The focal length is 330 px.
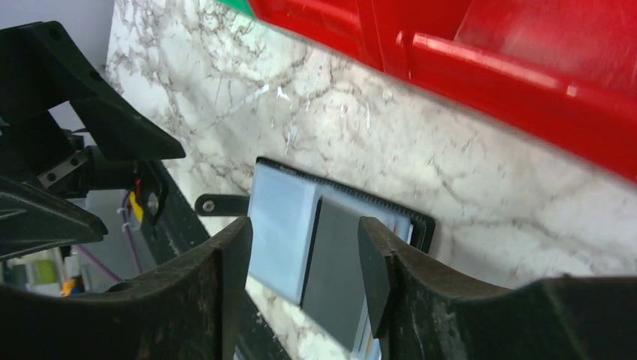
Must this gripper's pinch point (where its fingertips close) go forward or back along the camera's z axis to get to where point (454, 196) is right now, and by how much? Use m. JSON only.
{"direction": "forward", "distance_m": 0.021}

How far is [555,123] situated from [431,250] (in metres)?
0.091

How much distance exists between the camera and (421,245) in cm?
17.4

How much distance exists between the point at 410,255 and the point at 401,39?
0.296ft

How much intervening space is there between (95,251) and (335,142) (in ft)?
2.144

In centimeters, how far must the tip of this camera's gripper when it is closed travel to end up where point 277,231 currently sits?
10.3

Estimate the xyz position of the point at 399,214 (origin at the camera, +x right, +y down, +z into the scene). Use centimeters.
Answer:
(4.3, 1.8, 18.1)

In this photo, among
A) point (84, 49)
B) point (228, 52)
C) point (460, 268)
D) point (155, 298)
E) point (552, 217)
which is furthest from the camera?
point (84, 49)

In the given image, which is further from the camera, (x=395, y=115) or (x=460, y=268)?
(x=395, y=115)

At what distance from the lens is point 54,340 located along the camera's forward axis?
4.2cm

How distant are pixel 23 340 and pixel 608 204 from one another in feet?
0.575

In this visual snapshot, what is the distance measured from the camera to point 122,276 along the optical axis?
0.548 m

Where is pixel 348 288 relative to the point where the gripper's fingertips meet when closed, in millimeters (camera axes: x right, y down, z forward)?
(24, 48, 52)

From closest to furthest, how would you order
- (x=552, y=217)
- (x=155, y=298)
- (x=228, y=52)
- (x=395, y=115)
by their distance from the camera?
(x=155, y=298) < (x=552, y=217) < (x=395, y=115) < (x=228, y=52)

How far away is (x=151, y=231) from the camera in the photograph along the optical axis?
453 mm

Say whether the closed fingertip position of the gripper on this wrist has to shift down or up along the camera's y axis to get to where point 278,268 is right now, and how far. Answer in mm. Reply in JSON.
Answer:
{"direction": "down", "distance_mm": 48}

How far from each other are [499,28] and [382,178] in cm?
9.7

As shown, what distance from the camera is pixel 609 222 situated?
0.421 feet

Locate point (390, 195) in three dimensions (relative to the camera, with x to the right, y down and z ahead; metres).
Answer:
(0.042, 0.008, 0.196)

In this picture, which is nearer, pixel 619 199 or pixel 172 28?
pixel 619 199

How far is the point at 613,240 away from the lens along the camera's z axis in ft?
0.419

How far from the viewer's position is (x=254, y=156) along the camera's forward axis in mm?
288

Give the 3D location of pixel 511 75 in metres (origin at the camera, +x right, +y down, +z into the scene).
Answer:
(0.066, -0.037, 0.112)

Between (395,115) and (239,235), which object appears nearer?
(239,235)

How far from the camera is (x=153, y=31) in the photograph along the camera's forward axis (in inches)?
17.08

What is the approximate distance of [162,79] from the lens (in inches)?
16.49

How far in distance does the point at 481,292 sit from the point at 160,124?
17.80 inches
